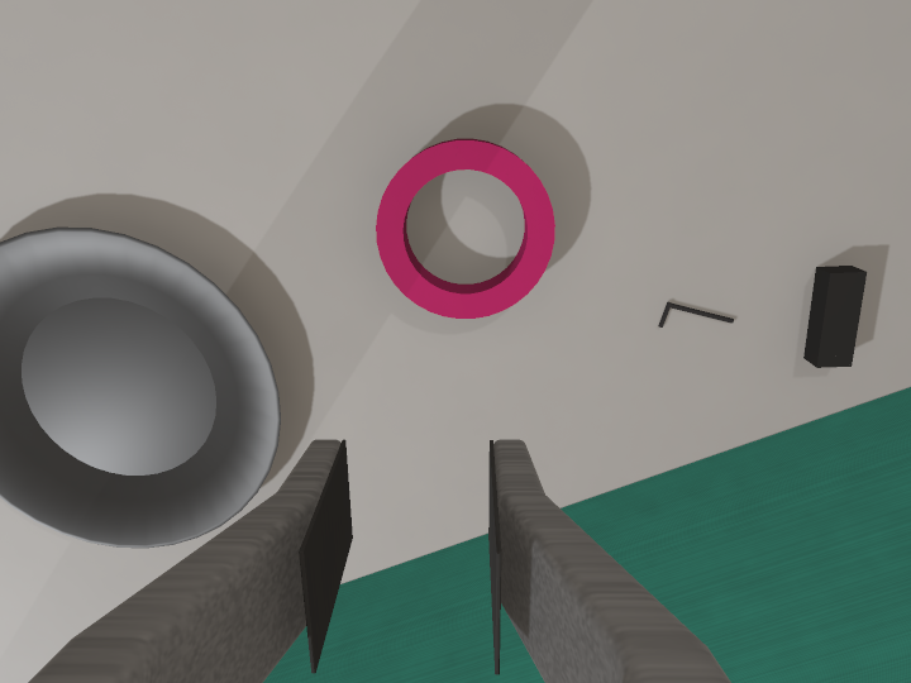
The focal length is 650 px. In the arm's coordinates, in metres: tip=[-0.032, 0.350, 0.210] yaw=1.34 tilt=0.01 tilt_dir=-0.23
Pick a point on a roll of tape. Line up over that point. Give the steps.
Roll of tape: pixel (478, 292)
Where the gripper would land: (453, 225)
Error right in the picture ~ 0.016 m
Error up in the picture ~ -0.037 m
Picture right, in the arm's axes = (cos(yaw), sin(yaw)) = (cos(1.34), sin(1.34)) = (0.229, 0.973)
Picture up, in the arm's axes = (-sin(yaw), cos(yaw)) = (-0.973, 0.229)
Move = error right * picture right + error up * picture up = 0.016 * (0.229, 0.973) + (-0.037) * (-0.973, 0.229) = (0.040, 0.007) m
Goal = tip + move = (-0.032, 0.350) + (0.040, 0.007) = (0.008, 0.357) m
Distance to move = sqrt(0.040**2 + 0.007**2) = 0.041 m
Lined up to begin with (within 0.02 m)? 0.041 >= 0.02, so no
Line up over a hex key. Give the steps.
Hex key: pixel (692, 311)
Where the gripper would land: (453, 225)
Error right in the picture ~ 0.159 m
Error up in the picture ~ -0.058 m
Picture right, in the arm's axes = (cos(yaw), sin(yaw)) = (cos(1.34), sin(1.34)) = (0.229, 0.973)
Picture up, in the arm's axes = (-sin(yaw), cos(yaw)) = (-0.973, 0.229)
Move = error right * picture right + error up * picture up = 0.159 * (0.229, 0.973) + (-0.058) * (-0.973, 0.229) = (0.093, 0.141) m
Goal = tip + move = (-0.032, 0.350) + (0.093, 0.141) = (0.061, 0.491) m
Distance to move = sqrt(0.093**2 + 0.141**2) = 0.169 m
Lined up to begin with (within 0.02 m)? 0.169 >= 0.02, so no
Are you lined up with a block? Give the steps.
Block: pixel (834, 315)
Where the gripper would land: (453, 225)
Error right in the picture ~ 0.243 m
Error up in the picture ~ -0.057 m
Picture right, in the arm's axes = (cos(yaw), sin(yaw)) = (cos(1.34), sin(1.34)) = (0.229, 0.973)
Picture up, in the arm's axes = (-sin(yaw), cos(yaw)) = (-0.973, 0.229)
Move = error right * picture right + error up * picture up = 0.243 * (0.229, 0.973) + (-0.057) * (-0.973, 0.229) = (0.111, 0.223) m
Goal = tip + move = (-0.032, 0.350) + (0.111, 0.223) = (0.079, 0.573) m
Distance to move = sqrt(0.111**2 + 0.223**2) = 0.249 m
Lined up (within 0.02 m)? 0.249 >= 0.02, so no
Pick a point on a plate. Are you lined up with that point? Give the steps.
Plate: pixel (127, 391)
Where the gripper would land: (453, 225)
Error right in the picture ~ -0.231 m
Error up in the picture ~ -0.113 m
Picture right, in the arm's axes = (cos(yaw), sin(yaw)) = (cos(1.34), sin(1.34)) = (0.229, 0.973)
Picture up, in the arm's axes = (-sin(yaw), cos(yaw)) = (-0.973, 0.229)
Move = error right * picture right + error up * picture up = -0.231 * (0.229, 0.973) + (-0.113) * (-0.973, 0.229) = (0.057, -0.251) m
Goal = tip + move = (-0.032, 0.350) + (0.057, -0.251) = (0.025, 0.099) m
Distance to move = sqrt(0.057**2 + (-0.251)**2) = 0.257 m
Lined up (within 0.02 m)? 0.257 >= 0.02, so no
